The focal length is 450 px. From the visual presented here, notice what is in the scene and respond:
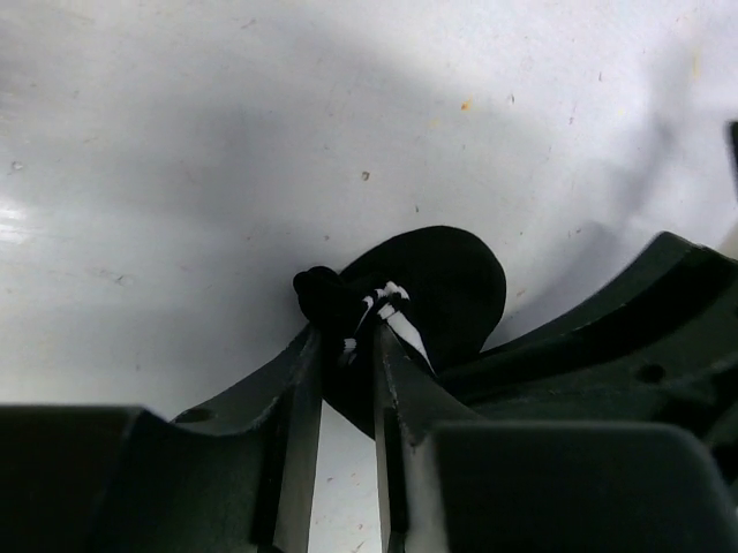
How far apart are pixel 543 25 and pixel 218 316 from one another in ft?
0.49

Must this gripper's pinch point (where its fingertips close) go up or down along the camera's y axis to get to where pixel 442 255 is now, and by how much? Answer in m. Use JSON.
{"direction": "up", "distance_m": 0.027}

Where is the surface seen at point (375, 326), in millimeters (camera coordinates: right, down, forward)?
(3, 15, 146)

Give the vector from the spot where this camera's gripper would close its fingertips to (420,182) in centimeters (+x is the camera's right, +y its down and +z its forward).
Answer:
(2.4, -5.1, 0.6)

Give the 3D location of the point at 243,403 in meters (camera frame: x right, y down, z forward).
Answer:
(-0.023, 0.023, 0.083)

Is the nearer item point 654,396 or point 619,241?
point 654,396

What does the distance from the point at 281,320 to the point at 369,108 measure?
0.07 m

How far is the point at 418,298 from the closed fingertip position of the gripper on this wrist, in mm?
32

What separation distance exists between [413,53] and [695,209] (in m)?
0.23

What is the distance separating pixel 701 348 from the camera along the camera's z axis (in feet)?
0.46

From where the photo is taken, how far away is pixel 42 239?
10.5 centimetres

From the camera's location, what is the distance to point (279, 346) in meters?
0.12

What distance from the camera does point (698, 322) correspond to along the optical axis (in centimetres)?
14.7

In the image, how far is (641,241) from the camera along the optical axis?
0.813 feet

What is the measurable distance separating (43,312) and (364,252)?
0.09m

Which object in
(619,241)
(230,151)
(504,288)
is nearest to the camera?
(230,151)

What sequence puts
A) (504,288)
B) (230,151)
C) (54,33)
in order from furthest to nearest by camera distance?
(504,288), (230,151), (54,33)

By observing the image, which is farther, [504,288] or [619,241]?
[619,241]

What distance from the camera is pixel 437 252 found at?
16.7 centimetres

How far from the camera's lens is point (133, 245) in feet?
0.38

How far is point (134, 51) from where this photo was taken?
0.10 m

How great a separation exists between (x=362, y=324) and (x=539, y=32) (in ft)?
0.39

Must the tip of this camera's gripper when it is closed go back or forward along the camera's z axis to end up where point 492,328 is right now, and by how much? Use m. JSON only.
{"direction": "forward", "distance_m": 0.048}

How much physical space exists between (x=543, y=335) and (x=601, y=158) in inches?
3.38

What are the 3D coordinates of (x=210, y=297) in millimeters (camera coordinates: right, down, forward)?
(-46, 5, 132)

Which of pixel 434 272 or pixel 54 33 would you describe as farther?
pixel 434 272

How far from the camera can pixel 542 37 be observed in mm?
159
